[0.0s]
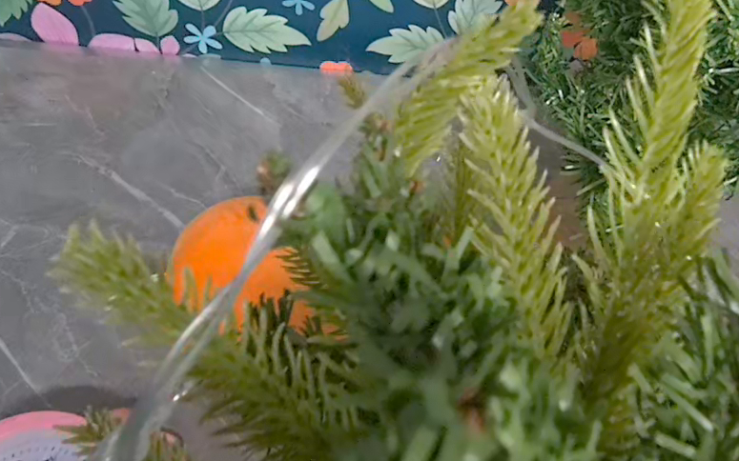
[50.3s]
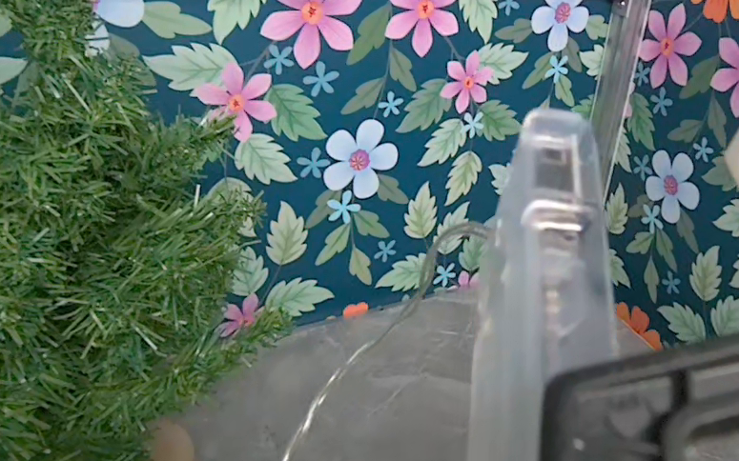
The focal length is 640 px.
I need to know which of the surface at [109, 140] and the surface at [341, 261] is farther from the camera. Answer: surface at [341, 261]
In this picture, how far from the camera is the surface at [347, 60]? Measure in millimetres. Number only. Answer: 683
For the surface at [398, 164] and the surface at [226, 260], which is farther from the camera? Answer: surface at [398, 164]
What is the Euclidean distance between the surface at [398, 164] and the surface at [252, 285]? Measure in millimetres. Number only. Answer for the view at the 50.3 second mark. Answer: 204
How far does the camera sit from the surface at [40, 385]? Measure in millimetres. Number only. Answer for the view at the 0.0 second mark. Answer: 476
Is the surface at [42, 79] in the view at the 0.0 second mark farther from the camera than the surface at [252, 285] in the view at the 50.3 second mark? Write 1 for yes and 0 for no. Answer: 0
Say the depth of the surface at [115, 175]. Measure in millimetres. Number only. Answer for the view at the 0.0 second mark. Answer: 569
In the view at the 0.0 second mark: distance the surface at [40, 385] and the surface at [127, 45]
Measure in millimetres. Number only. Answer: 312
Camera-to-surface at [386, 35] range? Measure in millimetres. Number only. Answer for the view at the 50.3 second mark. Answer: 682
